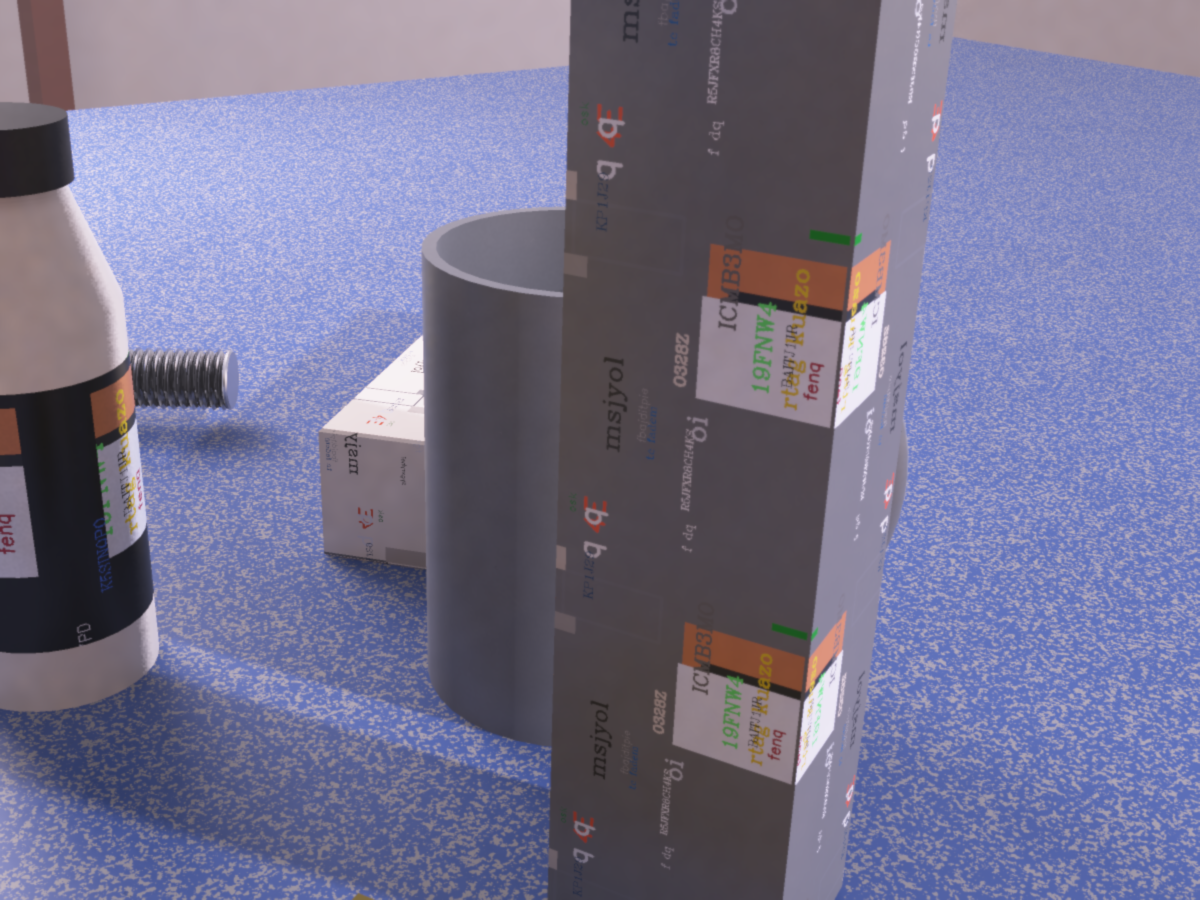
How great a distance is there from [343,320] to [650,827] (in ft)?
1.184

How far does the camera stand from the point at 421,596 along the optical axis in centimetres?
36.9

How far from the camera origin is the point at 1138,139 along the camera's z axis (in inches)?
37.92

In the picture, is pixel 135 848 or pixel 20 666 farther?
pixel 20 666

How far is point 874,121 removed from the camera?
0.606 feet

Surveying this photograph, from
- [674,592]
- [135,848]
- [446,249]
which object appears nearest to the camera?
[674,592]

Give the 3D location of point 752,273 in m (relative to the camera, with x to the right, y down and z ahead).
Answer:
(0.021, -0.024, 0.197)

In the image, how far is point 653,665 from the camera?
0.751 feet

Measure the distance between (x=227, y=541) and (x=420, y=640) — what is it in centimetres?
7.6

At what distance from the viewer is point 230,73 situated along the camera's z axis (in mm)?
2561

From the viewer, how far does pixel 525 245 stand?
33.1 cm

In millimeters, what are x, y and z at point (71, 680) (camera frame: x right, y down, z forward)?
(-116, 51, 315)

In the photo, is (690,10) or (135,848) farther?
(135,848)

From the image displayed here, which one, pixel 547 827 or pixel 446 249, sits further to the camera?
pixel 446 249

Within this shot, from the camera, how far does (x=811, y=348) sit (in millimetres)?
197

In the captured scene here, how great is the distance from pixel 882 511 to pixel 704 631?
37 mm

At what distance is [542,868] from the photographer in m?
0.275

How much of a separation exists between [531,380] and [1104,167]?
699 mm

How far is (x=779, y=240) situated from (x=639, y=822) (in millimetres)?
105

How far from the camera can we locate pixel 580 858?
0.251 meters

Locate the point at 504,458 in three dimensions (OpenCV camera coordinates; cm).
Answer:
(-1.9, 0.2, 28.7)

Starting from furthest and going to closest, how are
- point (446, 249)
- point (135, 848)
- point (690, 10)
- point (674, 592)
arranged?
point (446, 249) → point (135, 848) → point (674, 592) → point (690, 10)
